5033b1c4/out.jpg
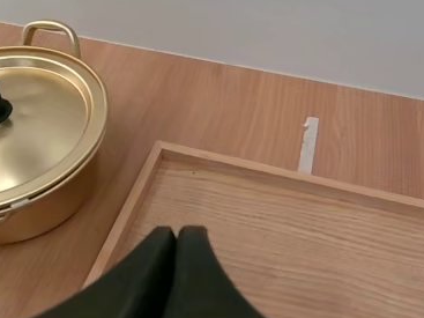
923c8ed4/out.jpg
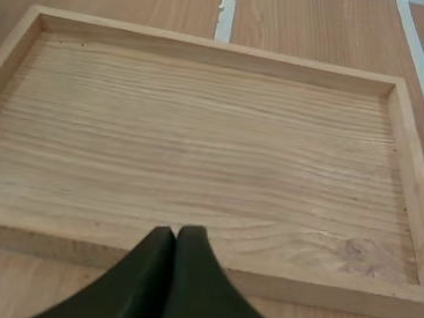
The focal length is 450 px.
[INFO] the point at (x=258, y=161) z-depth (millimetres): 262
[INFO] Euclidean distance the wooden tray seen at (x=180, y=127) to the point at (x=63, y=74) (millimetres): 84
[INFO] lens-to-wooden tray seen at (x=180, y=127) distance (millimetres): 270
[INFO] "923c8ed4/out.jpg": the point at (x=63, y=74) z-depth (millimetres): 284
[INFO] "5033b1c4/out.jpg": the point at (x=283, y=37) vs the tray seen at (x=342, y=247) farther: point at (x=283, y=37)
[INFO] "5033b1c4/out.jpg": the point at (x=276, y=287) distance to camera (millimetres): 323
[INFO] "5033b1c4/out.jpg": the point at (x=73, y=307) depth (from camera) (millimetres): 74
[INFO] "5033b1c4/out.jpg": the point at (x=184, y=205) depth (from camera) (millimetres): 367
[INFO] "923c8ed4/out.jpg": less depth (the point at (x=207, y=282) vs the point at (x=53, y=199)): point at (x=207, y=282)
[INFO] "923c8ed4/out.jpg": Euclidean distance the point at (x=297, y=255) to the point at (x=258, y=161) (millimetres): 60
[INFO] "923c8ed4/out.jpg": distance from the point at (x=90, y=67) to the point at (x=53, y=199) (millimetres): 100
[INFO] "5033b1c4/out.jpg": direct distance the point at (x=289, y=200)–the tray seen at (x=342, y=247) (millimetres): 56
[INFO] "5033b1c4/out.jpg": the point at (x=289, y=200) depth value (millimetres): 369
